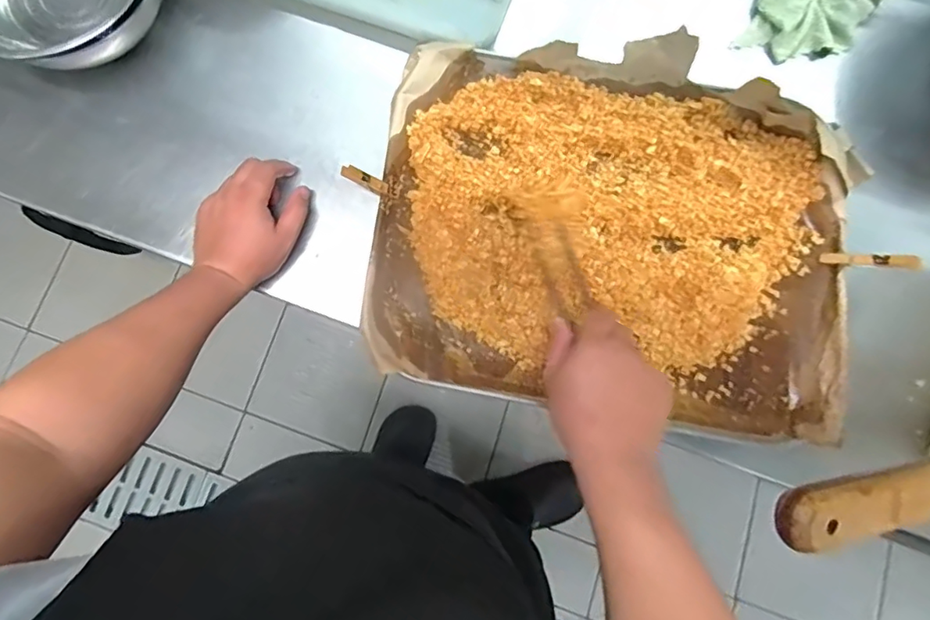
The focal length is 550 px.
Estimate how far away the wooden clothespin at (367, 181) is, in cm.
55.2
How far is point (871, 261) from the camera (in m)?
0.523
